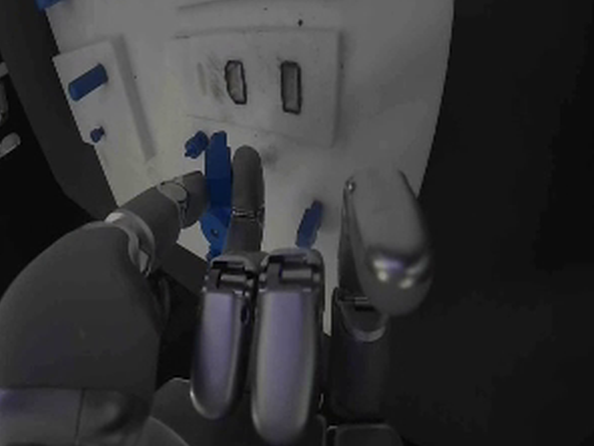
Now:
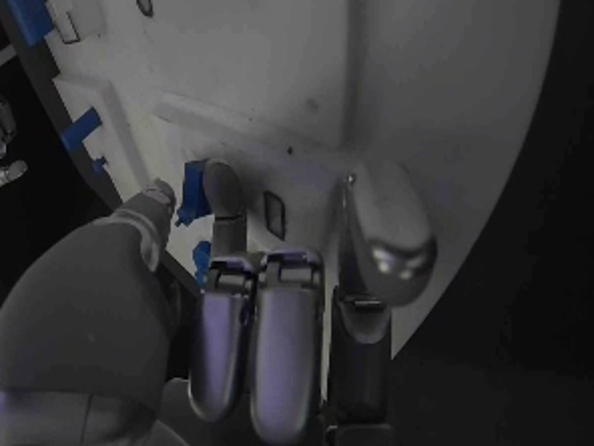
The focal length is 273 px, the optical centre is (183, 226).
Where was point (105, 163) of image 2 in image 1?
[101, 136]
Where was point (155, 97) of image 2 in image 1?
[171, 28]
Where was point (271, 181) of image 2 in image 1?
[288, 50]
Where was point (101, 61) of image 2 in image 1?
[114, 14]
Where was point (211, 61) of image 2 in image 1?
out of view
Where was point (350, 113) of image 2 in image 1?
out of view
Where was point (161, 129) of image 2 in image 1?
[177, 51]
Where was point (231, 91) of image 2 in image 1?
out of view
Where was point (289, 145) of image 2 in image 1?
[300, 18]
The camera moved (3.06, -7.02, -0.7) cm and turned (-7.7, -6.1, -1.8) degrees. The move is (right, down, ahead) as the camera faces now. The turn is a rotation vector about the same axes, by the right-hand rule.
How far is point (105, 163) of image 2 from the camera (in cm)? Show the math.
In image 1: (101, 136)
Lens distortion: too large to triangulate
Depth ≈ 30.8 cm
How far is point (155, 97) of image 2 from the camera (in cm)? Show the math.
In image 1: (171, 28)
Lens distortion: too large to triangulate
Depth ≈ 16.5 cm
